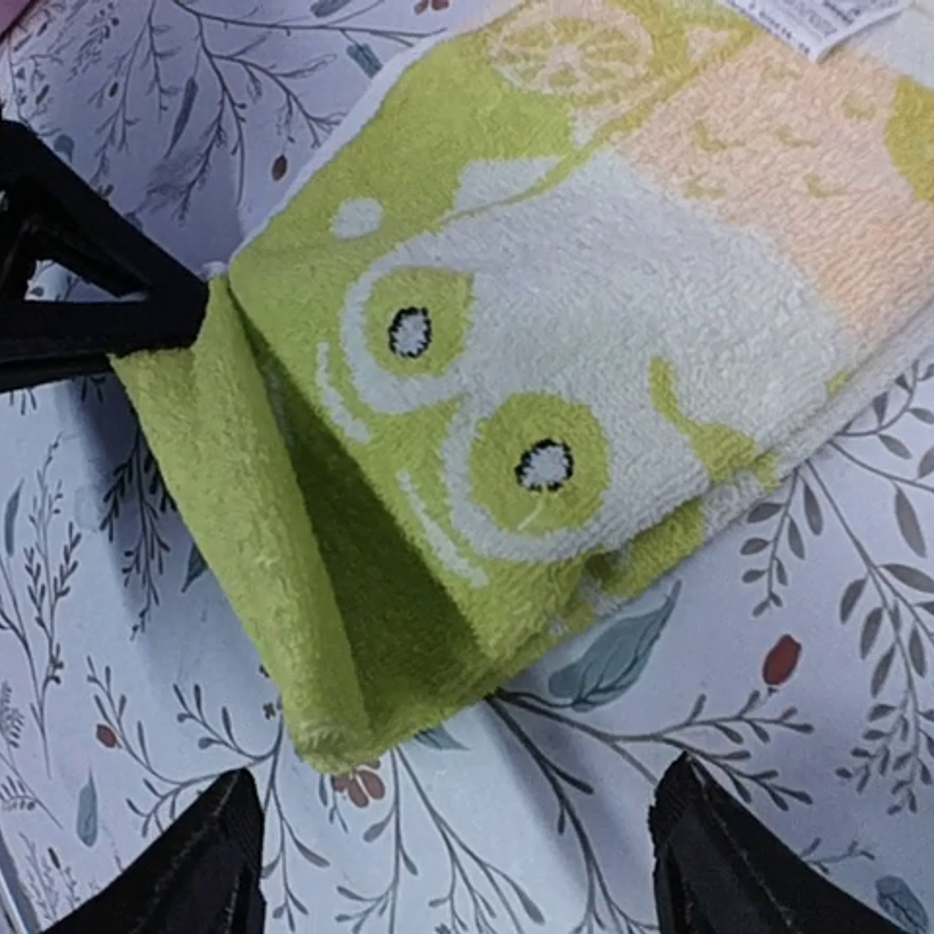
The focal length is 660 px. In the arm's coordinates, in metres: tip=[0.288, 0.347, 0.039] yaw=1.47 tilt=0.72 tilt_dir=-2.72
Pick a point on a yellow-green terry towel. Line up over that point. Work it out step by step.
Yellow-green terry towel: pixel (600, 263)
Spot straight below the gripper: (527, 748)
Gap right in the picture: about 0.023 m
Gap up in the picture: about 0.091 m
Picture right, in the arm's axes = (cos(yaw), sin(yaw)) = (cos(1.47), sin(1.47)) = (0.101, 0.995)
Picture up, in the arm's axes = (-sin(yaw), cos(yaw)) = (-0.995, 0.101)
Move = gap right * picture right + gap up * picture up = 0.023 * (0.101, 0.995) + 0.091 * (-0.995, 0.101) = (-0.088, 0.032) m
New position = tip + move = (0.288, 0.347) + (-0.088, 0.032) = (0.200, 0.379) m
Length of the move = sqrt((-0.088)^2 + 0.032^2) = 0.094 m
Lined up already (within 0.02 m)? 0.094 >= 0.02, so no
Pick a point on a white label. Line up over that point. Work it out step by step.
White label: pixel (812, 28)
Spot straight below the gripper: (527, 748)
Gap right in the picture: about 0.078 m
Gap up in the picture: about 0.143 m
Picture right, in the arm's axes = (cos(yaw), sin(yaw)) = (cos(1.47), sin(1.47)) = (0.101, 0.995)
Picture up, in the arm's axes = (-sin(yaw), cos(yaw)) = (-0.995, 0.101)
Move = gap right * picture right + gap up * picture up = 0.078 * (0.101, 0.995) + 0.143 * (-0.995, 0.101) = (-0.134, 0.092) m
New position = tip + move = (0.288, 0.347) + (-0.134, 0.092) = (0.154, 0.439) m
Length of the move = sqrt((-0.134)^2 + 0.092^2) = 0.163 m
Lined up already (within 0.02 m)? 0.163 >= 0.02, so no
